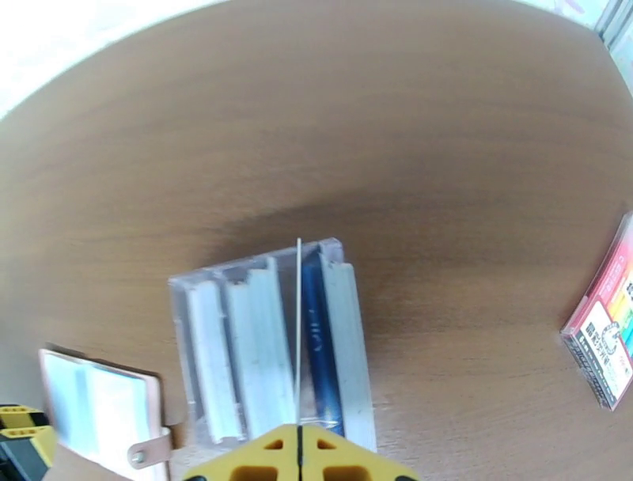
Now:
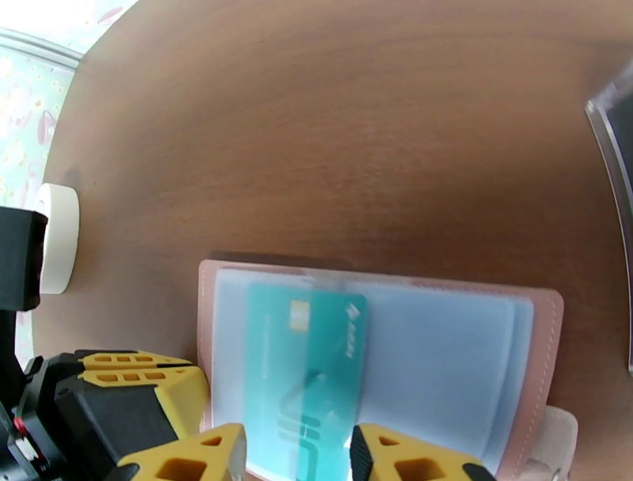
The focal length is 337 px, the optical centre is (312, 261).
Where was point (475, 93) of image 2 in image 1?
[131, 275]
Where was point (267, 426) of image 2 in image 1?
[75, 421]
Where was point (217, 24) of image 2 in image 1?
[46, 183]
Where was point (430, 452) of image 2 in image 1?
on the gripper
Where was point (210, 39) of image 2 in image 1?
[42, 197]
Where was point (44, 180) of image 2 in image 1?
out of view
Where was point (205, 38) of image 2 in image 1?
[40, 193]
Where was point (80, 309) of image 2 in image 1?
out of view
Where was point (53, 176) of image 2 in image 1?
out of view
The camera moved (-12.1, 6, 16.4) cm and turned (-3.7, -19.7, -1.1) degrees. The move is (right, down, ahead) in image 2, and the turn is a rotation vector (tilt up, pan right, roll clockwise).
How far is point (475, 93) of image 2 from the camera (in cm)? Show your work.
Same point in image 1: (131, 275)
Lens distortion: too large to triangulate
Depth by eye ~ 10.9 cm
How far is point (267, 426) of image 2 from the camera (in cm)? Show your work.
Same point in image 1: (75, 421)
Lens distortion: too large to triangulate
Depth by eye ~ 13.7 cm
